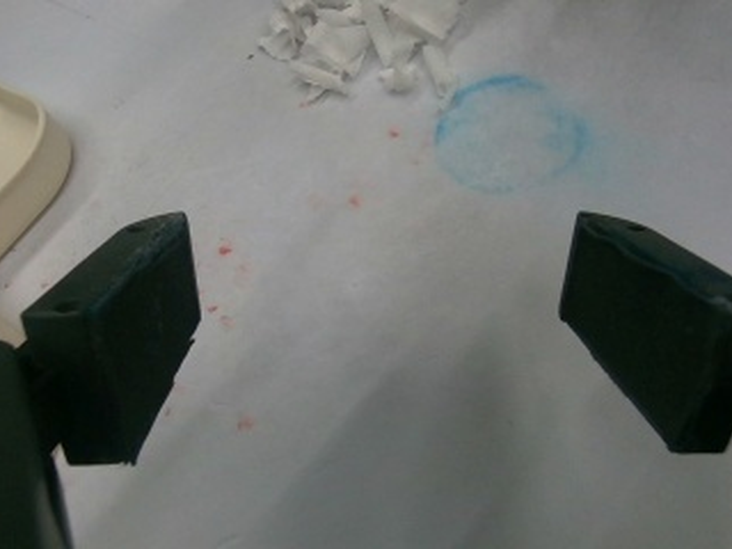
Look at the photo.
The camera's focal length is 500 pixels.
point column 360, row 65 range from camera = 18.9 cm
direct distance point column 687, row 266–point column 463, row 330 = 6.1 cm
point column 46, row 129–point column 26, row 259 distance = 5.1 cm
d(point column 543, row 106, point column 360, row 65) = 7.1 cm
point column 463, row 330 z distance from camera = 13.1 cm
point column 72, row 69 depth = 24.1 cm
point column 687, row 266 depth estimate = 7.8 cm
